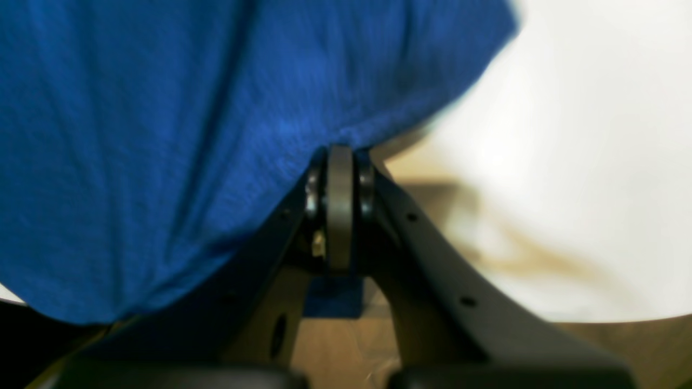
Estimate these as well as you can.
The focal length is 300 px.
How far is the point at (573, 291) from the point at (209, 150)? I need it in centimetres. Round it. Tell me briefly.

Best guess: 18 centimeters.

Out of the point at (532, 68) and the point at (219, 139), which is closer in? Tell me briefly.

Should be the point at (532, 68).

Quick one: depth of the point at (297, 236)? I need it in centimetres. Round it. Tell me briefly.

8 centimeters, roughly.

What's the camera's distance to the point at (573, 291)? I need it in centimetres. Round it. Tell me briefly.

About 13 centimeters.

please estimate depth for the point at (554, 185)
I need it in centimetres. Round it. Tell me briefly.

Depth: 12 centimeters.

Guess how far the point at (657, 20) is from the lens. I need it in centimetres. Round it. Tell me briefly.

Around 10 centimeters.

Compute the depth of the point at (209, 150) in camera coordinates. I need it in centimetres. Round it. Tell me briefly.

Somewhere near 13 centimeters.

